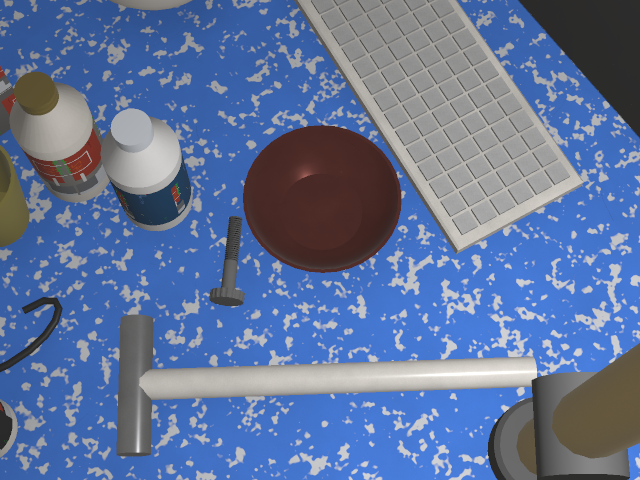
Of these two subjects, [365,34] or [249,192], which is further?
[365,34]

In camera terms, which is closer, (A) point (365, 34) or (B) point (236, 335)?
(B) point (236, 335)

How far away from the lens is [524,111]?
2.868 feet

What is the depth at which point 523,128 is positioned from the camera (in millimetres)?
869

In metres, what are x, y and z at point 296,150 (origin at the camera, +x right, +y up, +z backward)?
(-0.020, 0.078, -0.853)

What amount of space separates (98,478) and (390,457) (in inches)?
9.16

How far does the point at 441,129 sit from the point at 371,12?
5.17 inches

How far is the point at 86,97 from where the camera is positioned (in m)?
0.890

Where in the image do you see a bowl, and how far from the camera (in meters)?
(322,199), 0.857 meters

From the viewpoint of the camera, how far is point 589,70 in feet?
4.081

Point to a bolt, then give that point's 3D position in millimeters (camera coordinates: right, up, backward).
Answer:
[230,268], at (-74, -24, -817)

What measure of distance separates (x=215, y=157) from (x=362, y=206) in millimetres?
138

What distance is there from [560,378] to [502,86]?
32.2cm

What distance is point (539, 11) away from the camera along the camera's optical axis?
4.155 feet

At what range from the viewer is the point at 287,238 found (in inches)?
33.13

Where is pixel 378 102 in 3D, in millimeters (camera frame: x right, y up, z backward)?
(52, 122, -874)

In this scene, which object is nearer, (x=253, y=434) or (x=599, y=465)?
(x=599, y=465)

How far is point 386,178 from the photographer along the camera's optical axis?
83.9 centimetres

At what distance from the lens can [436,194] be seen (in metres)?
0.847
